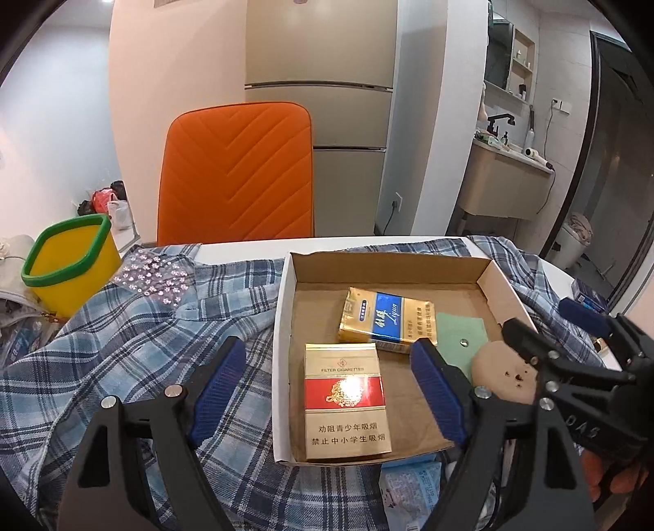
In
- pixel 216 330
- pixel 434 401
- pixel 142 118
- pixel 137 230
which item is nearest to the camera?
pixel 434 401

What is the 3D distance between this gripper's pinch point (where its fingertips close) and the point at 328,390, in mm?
53

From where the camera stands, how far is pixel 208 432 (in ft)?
0.199

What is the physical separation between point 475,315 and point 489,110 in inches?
68.21

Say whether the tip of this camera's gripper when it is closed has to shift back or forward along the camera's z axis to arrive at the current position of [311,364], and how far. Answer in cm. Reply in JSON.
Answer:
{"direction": "forward", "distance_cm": 4.1}

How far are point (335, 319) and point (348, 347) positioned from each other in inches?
1.94

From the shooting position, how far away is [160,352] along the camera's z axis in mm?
171

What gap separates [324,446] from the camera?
0.419 ft

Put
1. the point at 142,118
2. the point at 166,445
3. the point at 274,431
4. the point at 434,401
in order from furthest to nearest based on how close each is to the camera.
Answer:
the point at 142,118 → the point at 274,431 → the point at 434,401 → the point at 166,445

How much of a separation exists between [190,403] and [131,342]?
0.506ft

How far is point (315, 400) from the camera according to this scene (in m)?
0.151

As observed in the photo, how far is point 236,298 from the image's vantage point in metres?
0.243

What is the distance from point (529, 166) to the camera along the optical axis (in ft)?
3.289

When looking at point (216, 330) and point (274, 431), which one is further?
point (216, 330)

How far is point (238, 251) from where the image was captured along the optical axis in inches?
12.20

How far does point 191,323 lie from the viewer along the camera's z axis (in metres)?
0.213

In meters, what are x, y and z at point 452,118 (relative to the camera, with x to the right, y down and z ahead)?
(0.551, -0.671, 0.842)

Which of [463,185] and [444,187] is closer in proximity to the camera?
[444,187]

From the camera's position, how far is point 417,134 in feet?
3.335

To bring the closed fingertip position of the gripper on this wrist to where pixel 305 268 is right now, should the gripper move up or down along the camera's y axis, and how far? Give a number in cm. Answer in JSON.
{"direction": "up", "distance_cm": 3.9}

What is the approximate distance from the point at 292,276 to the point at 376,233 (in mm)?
1488

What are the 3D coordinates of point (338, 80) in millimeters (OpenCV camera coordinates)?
(43, -640, 658)

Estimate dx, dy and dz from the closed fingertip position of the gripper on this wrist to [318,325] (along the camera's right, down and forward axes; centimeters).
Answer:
(-0.6, 1.3, 9.4)

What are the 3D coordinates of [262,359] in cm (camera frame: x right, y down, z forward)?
(-5.4, 7.4, 20.1)

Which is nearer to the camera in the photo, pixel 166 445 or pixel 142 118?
pixel 166 445

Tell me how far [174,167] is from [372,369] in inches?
21.60

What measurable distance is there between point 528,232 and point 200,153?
2117 millimetres
